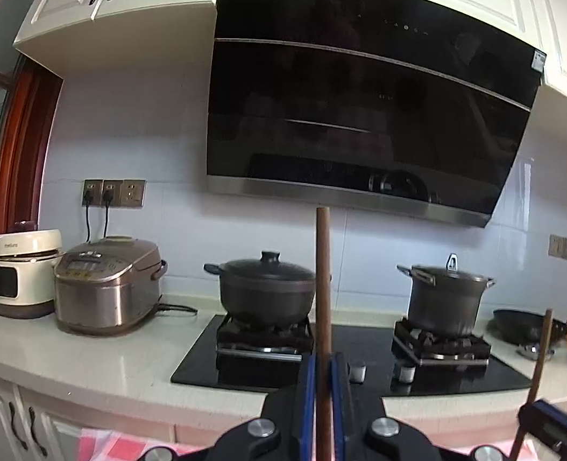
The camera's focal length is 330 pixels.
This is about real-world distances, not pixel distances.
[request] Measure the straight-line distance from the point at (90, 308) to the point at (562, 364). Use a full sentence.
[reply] From the point at (90, 308) to the point at (562, 364) it is 1.282 m.
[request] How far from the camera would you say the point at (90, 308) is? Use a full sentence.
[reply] In camera coordinates, the point at (90, 308) has a depth of 0.667 m.
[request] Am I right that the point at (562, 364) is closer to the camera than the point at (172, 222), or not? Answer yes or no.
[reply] Yes
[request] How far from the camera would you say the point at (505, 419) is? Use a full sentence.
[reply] The camera is separated from the point at (505, 419) by 0.451 m.
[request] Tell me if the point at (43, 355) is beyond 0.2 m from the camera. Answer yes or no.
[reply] Yes
